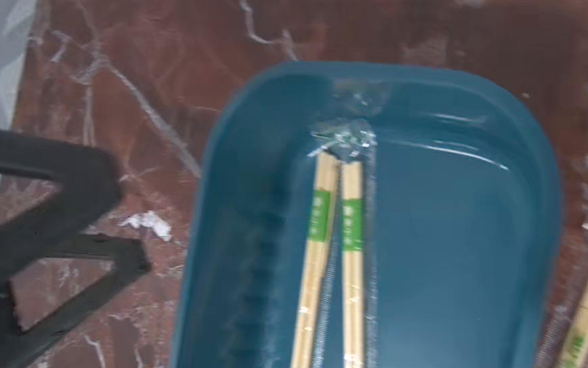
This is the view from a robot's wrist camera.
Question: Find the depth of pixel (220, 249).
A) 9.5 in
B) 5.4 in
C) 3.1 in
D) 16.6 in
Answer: A) 9.5 in

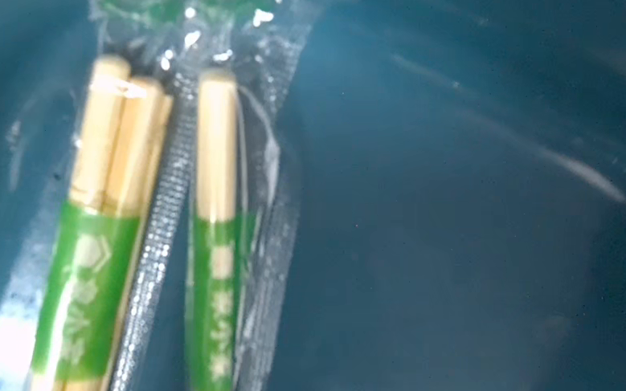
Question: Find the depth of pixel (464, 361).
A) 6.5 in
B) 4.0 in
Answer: B) 4.0 in

